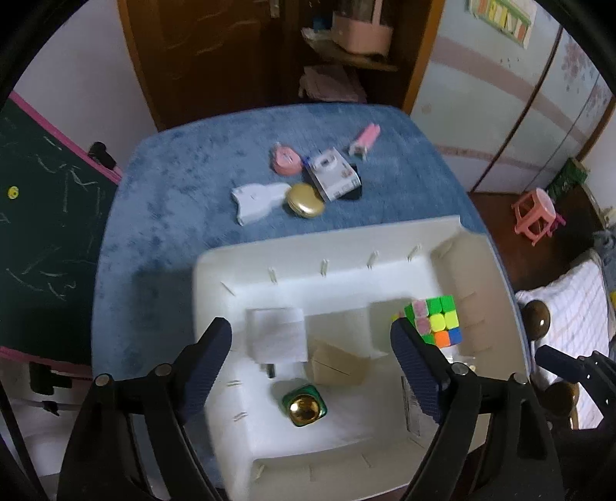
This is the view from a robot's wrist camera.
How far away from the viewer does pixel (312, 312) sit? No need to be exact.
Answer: 0.26 m
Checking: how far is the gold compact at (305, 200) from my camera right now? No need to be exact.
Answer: 0.30 m
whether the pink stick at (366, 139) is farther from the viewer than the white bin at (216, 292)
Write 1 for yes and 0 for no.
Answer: 1
